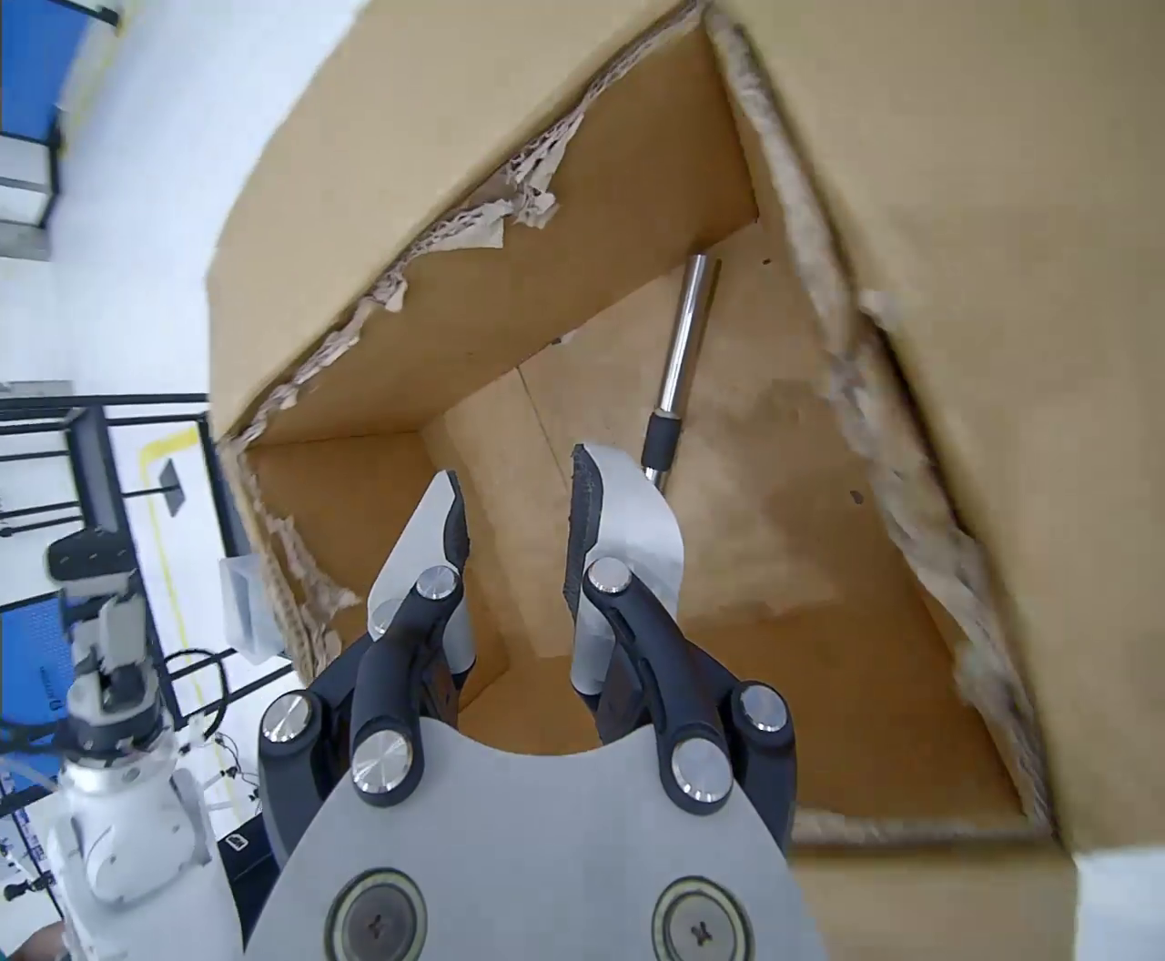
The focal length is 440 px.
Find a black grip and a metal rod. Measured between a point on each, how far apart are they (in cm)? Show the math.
Black grip: at (661, 441), depth: about 26.3 cm
Metal rod: at (702, 271), depth: about 23.7 cm
Offset in the image plane: about 9.5 cm
Depth offset = 26.3 - 23.7 = 2.6 cm
Straight-line distance = sqrt(offset in the image plane^2 + depth offset^2) = sqrt(9.5^2 + 2.6^2) = 9.8 cm
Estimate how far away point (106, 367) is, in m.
2.50
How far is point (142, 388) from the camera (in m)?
2.26
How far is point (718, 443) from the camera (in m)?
0.26
